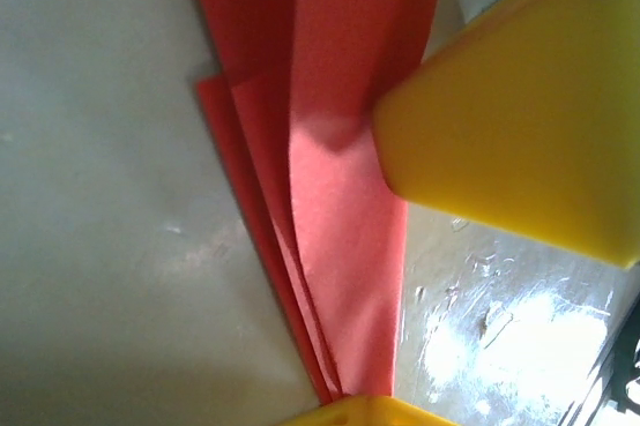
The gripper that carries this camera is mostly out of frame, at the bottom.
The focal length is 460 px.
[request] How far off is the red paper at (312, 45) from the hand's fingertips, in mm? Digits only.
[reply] 71
